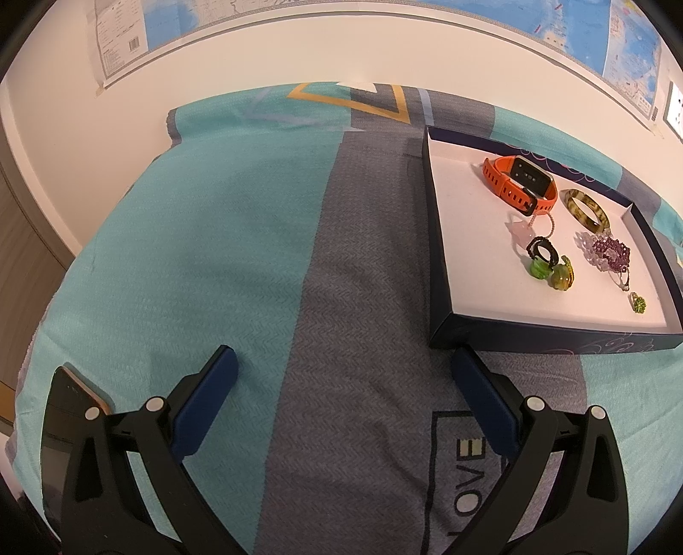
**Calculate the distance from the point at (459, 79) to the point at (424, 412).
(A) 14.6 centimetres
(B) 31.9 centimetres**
(B) 31.9 centimetres

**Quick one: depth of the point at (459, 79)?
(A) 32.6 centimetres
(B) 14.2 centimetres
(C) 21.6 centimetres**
(C) 21.6 centimetres

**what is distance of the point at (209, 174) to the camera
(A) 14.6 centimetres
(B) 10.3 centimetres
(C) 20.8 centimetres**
(C) 20.8 centimetres

